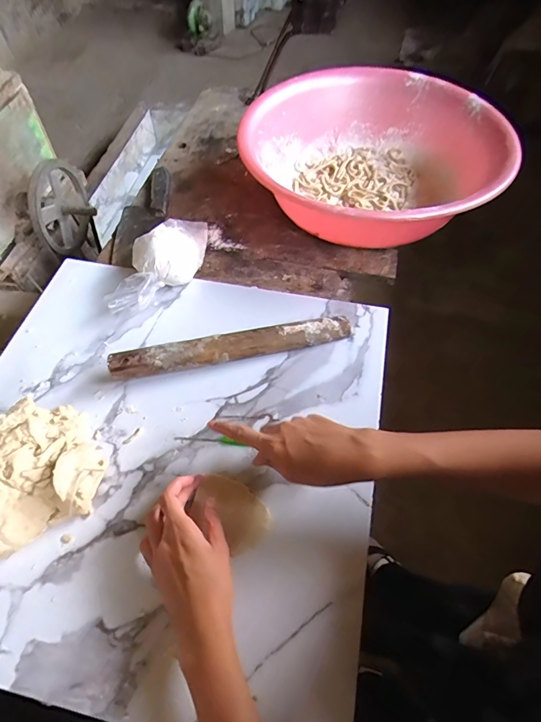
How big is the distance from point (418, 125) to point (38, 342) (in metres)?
0.735

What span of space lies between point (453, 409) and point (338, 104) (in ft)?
5.376

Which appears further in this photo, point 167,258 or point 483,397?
point 483,397

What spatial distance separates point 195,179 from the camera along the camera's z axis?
2.498ft

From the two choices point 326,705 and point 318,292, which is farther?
point 318,292

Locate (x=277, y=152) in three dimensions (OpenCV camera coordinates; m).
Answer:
(0.013, -0.371, 0.723)

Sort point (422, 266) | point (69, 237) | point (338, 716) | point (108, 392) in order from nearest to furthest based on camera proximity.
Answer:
point (338, 716)
point (108, 392)
point (69, 237)
point (422, 266)

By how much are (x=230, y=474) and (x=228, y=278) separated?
30.5cm

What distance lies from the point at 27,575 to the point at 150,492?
0.135 meters

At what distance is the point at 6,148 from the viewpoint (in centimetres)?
86.7

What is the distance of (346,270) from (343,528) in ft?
1.246

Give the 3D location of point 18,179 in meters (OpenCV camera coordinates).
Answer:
(-0.564, -0.407, 0.910)

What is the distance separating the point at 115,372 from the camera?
48.2 cm

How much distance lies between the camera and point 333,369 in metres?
0.518

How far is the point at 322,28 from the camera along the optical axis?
605 mm

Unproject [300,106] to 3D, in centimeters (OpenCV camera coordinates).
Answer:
(5.2, -44.1, 70.4)

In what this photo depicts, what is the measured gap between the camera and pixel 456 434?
359mm

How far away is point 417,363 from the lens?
6.201ft

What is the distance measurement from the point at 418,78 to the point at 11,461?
84.4 cm

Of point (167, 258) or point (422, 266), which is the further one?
point (422, 266)

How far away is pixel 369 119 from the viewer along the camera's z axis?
765mm

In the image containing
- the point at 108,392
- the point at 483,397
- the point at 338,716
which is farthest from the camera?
the point at 483,397

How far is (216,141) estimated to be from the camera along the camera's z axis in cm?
83.2
